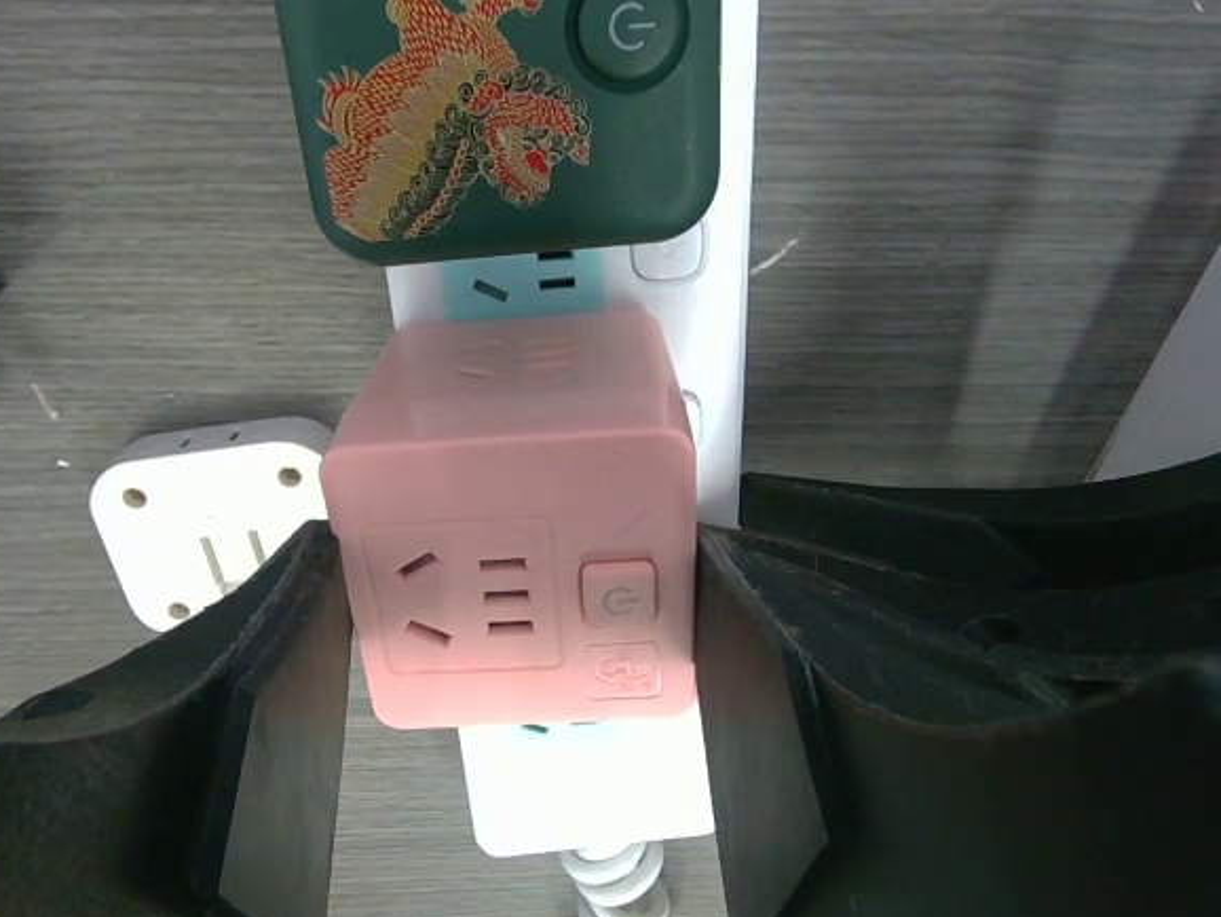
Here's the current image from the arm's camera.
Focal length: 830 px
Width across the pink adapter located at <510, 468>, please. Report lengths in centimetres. 5.7 cm
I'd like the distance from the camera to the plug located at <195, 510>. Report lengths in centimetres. Close to 21.1 cm.
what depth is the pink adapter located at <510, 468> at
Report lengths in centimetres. The depth is 12.7 cm.
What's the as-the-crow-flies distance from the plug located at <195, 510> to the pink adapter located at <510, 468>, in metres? Roughly 0.119 m in a straight line.
